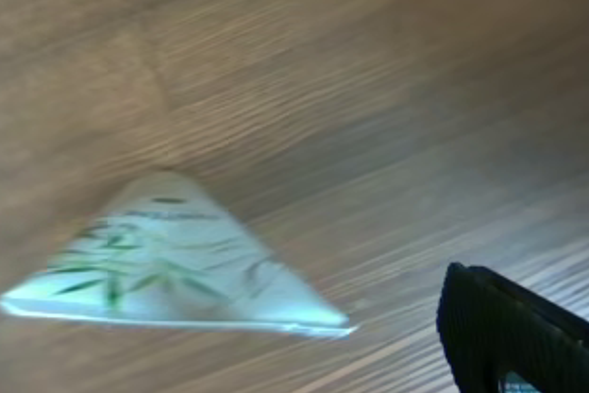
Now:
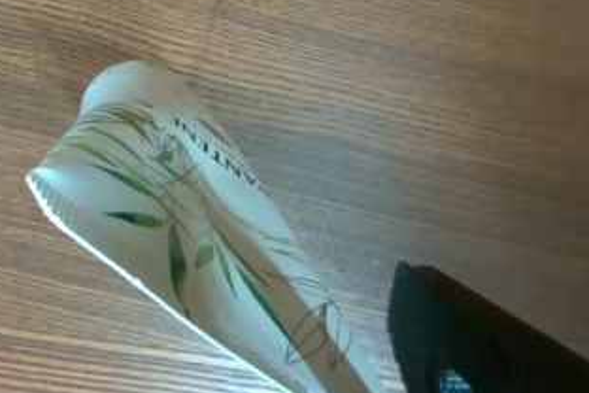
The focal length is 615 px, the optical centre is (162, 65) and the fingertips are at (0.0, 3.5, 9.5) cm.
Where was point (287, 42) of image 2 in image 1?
[235, 90]
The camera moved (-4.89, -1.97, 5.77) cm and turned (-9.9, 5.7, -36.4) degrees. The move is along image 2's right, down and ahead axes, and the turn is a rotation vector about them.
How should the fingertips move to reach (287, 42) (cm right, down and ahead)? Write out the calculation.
Match in image 1: (235, 90)
Lens distortion: small
Without the rotation = (235, 90) rotated by (9.9, -5.7, 36.4) degrees = (181, 10)
Parallax in x = 181 - 287 = -106 px
Pixels from centre = 181 - 162 = 19 px
Depth = (focal length * move right - pixels from centre * move ahead) / parallax = (615 * (-4.89) - 19 * 5.77) / (-106) = (-3007.35 - 109.63) / (-106) = -3116.98 / (-106) = 29.4 cm
Right of the camera = (x - centre x) * depth / focal length = (287 - 162) * 29.4 / 615 = 6.0 cm
Down from the camera = (y - centre y) * depth / focal length = (42 - 65) * 29.4 / 615 = -1.1 cm
Offset = (right, down, depth) - fingertips = (6.0, -1.1, 29.4) - (0.0, 3.5, 9.5) = (6.0, -4.6, 19.9) cm
Is that point where the fingertips would close? no
